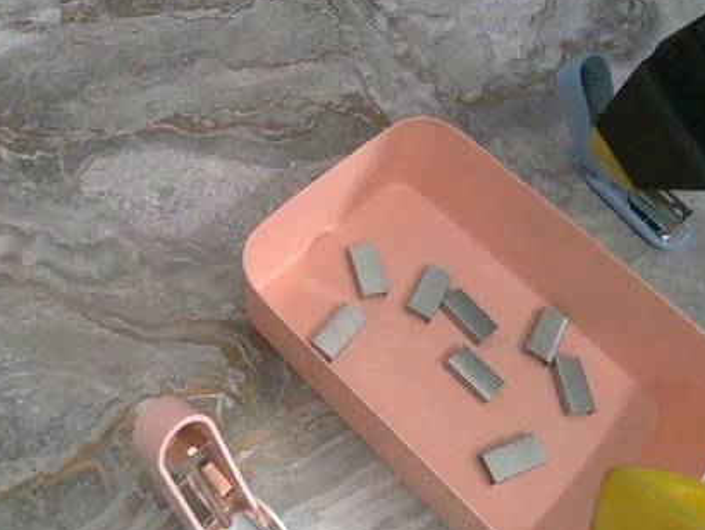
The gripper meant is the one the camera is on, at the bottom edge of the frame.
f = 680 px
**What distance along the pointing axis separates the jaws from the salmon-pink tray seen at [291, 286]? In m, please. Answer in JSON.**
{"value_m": 0.200}

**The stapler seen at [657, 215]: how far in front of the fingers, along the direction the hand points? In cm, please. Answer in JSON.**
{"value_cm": 25.4}

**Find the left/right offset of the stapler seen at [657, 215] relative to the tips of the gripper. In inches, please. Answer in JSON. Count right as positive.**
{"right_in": 7.8}

